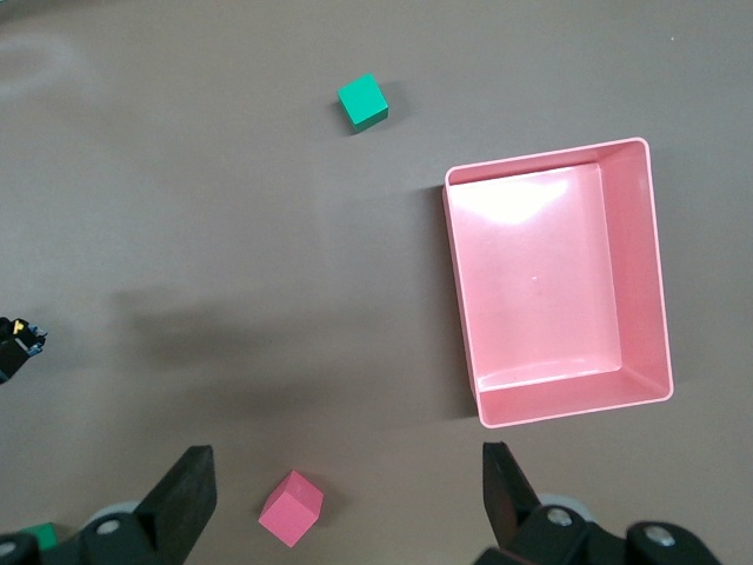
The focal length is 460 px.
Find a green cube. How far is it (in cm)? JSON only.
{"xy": [361, 99], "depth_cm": 57.2}
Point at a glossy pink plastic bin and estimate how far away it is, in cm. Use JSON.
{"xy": [555, 241], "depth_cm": 63.6}
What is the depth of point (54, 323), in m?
0.650
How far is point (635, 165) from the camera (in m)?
0.555
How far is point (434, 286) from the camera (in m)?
0.645
